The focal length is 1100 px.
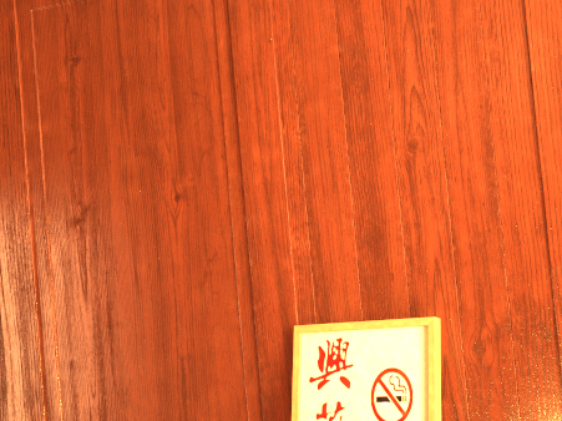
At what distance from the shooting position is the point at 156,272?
3118 mm

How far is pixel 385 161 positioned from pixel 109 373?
3.30 ft

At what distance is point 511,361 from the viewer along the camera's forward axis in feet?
8.80

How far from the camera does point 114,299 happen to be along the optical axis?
10.4 feet

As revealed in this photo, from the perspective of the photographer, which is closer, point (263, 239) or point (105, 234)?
point (263, 239)

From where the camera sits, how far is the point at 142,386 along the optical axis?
10.3 feet

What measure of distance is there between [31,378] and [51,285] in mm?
268

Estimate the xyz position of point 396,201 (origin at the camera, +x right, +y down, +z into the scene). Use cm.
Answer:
(30, -2, 281)

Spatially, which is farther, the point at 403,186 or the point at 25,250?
the point at 25,250

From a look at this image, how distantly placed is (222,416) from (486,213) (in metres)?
0.92

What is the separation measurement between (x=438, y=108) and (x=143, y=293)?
3.22 ft

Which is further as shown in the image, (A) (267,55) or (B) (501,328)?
(A) (267,55)

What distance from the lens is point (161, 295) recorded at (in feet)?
10.2

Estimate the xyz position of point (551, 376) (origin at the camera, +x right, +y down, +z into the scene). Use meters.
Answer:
(0.66, 0.41, 2.64)

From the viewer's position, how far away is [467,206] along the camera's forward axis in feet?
8.94

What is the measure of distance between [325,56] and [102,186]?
0.76 m

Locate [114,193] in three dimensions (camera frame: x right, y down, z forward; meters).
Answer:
(-0.46, -0.05, 3.17)

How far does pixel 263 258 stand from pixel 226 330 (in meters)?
0.23

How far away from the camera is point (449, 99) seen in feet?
9.00

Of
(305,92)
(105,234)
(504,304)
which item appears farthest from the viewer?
(105,234)

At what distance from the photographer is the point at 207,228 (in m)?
3.05

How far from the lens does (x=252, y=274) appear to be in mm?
2974

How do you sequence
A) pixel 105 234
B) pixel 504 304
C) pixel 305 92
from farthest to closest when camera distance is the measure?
1. pixel 105 234
2. pixel 305 92
3. pixel 504 304
